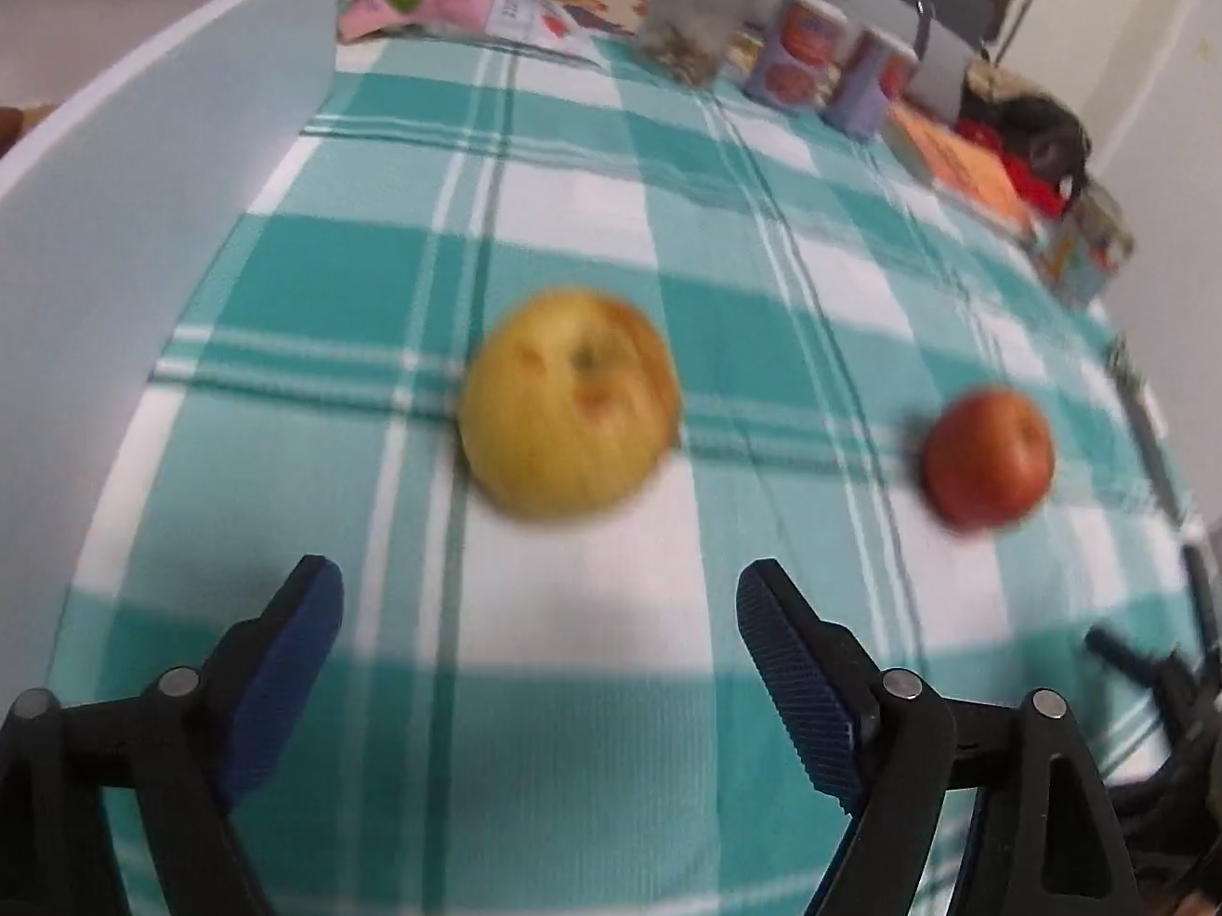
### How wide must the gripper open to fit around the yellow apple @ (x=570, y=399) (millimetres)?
63 millimetres

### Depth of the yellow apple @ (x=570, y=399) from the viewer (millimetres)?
147 millimetres

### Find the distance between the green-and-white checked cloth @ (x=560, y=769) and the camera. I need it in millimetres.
132 millimetres

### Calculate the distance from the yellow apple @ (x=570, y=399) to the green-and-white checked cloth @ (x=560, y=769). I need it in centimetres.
10.0 centimetres

